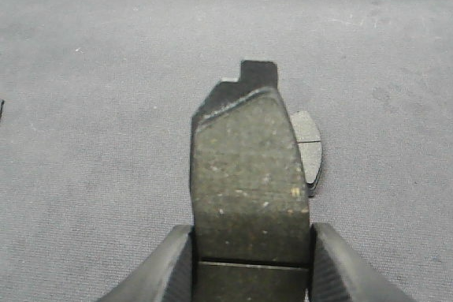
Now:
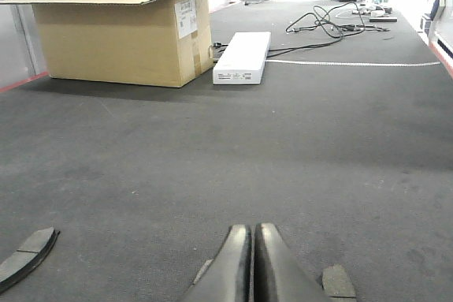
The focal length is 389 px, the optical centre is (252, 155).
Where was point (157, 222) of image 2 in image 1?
[110, 82]
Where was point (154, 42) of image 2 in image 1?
out of view
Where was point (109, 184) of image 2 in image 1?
[47, 43]
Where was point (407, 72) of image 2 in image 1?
out of view
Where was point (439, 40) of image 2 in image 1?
out of view
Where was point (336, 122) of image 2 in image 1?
out of view
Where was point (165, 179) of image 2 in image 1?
[111, 31]
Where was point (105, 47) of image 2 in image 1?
out of view
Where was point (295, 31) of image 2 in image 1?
out of view
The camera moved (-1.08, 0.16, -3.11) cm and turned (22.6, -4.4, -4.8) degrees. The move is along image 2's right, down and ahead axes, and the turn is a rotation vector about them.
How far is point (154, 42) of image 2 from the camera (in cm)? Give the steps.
In image 1: out of view, so can't triangulate
Estimated depth ≈ 109.0 cm
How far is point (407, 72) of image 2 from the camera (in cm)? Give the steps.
In image 1: out of view, so can't triangulate
Estimated depth ≈ 121.0 cm
